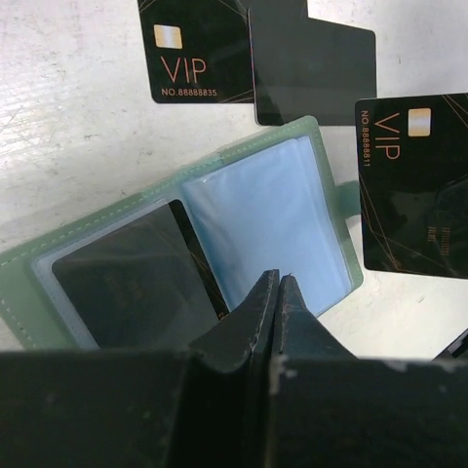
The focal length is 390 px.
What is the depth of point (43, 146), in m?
0.137
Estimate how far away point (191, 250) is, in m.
0.164
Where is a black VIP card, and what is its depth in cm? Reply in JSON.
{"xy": [418, 143], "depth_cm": 15.5}
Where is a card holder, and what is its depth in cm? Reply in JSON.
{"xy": [143, 273], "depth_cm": 15.2}
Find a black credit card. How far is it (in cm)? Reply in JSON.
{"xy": [195, 39], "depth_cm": 16.3}
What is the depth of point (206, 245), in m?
0.168
